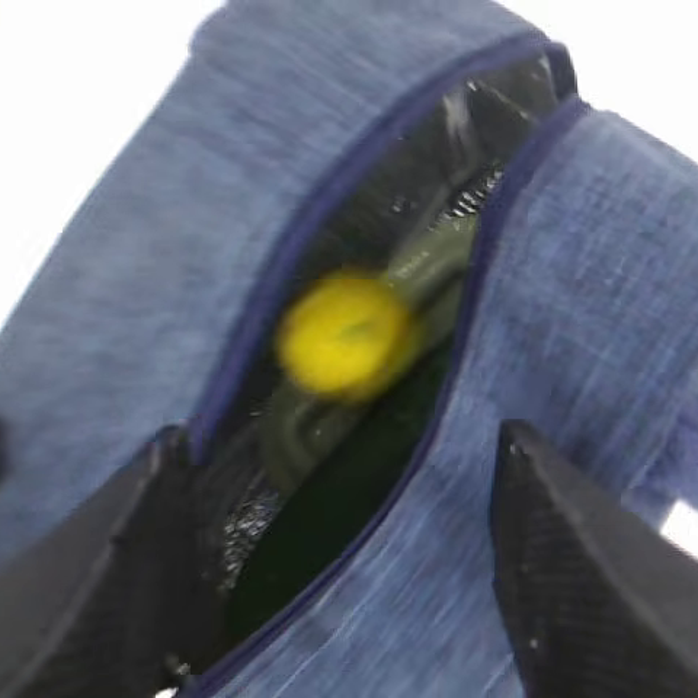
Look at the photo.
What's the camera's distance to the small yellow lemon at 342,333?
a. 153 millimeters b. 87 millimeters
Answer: a. 153 millimeters
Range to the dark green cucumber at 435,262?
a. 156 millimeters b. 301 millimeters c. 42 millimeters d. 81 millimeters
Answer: a. 156 millimeters
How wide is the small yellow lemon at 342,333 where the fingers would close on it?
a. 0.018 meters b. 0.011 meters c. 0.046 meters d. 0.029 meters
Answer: d. 0.029 meters
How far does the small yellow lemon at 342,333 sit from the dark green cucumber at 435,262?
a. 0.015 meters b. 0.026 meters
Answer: b. 0.026 meters
